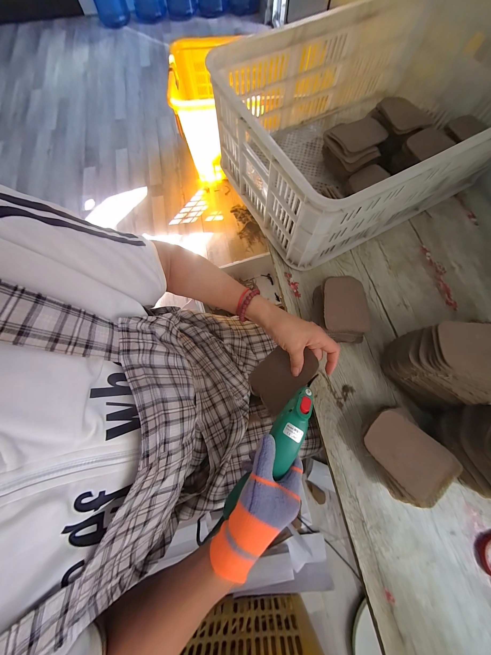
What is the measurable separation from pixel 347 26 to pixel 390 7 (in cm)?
12.6

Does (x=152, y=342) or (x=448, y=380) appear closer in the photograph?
(x=152, y=342)

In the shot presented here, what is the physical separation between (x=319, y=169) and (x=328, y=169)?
1.02 inches

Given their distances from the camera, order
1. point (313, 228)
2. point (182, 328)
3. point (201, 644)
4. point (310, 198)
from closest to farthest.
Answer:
point (310, 198) < point (313, 228) < point (182, 328) < point (201, 644)

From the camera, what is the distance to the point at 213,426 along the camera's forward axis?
348 millimetres

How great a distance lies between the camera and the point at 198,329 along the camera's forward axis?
0.450 meters

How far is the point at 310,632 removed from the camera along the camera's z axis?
0.582 m

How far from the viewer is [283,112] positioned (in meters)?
0.581

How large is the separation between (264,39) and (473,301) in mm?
725

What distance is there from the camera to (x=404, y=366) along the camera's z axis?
14.26 inches

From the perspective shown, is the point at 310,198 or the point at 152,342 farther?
the point at 310,198

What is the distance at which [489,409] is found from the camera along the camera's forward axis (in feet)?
1.100

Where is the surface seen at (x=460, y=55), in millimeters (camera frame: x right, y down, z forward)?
(576, -728, 565)

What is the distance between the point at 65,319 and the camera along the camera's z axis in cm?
16.4

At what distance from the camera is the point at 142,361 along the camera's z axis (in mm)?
222

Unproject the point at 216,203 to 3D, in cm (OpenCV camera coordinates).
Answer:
(-18.6, -80.0, 135.6)

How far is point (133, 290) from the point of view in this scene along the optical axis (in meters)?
0.246

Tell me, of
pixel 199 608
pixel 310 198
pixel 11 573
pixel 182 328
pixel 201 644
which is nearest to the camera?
pixel 11 573

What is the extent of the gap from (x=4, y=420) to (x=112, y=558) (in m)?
0.159

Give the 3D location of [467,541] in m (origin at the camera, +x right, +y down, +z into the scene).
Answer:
(0.377, 0.363, 0.357)

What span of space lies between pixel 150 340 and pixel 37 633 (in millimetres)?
215

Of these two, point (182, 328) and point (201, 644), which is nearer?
point (182, 328)

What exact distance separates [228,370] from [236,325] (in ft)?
0.343
